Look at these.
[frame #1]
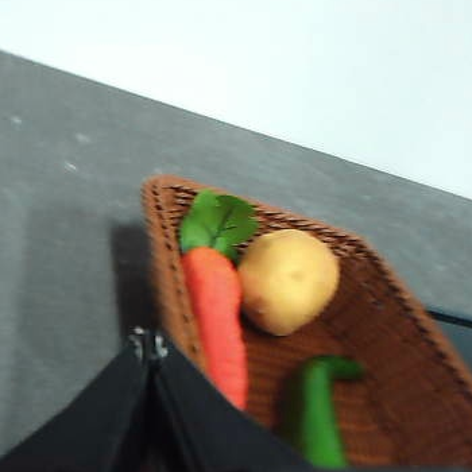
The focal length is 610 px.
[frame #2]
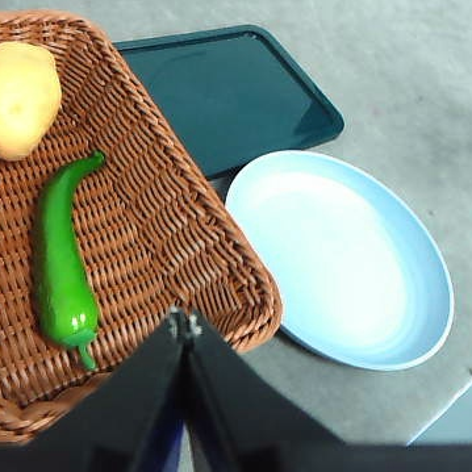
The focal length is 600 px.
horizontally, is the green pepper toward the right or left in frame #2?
left
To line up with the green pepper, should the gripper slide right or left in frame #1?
right
